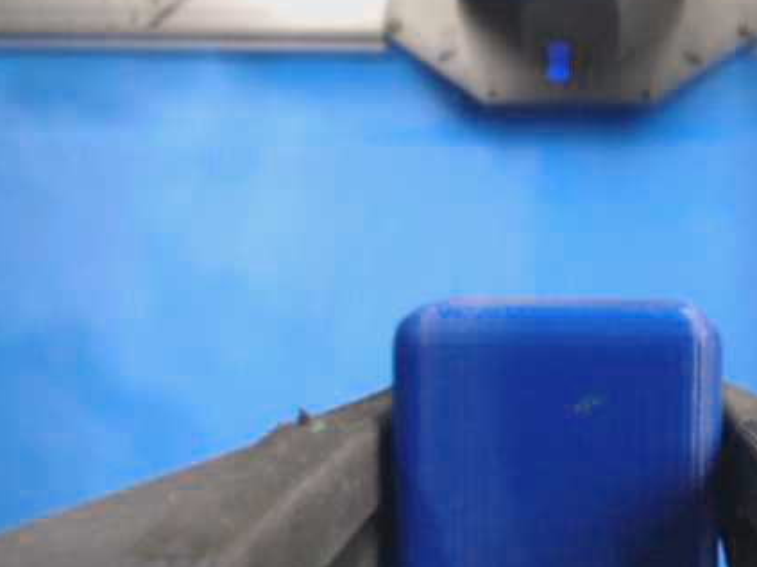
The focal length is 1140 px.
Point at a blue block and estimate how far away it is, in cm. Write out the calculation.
Pixel: (555, 465)
Opposite edges: (392, 466), (714, 466)
Span in the image = 714 − 392 = 322 px
Physical span ≈ 4.0 cm
Distance from the camera = focal length × physical span ÷ span in the image = 1140 × 4.0 ÷ 322 = 14.2 cm
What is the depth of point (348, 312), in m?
0.519
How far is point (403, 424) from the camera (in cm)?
14.4
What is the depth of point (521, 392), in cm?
14.1
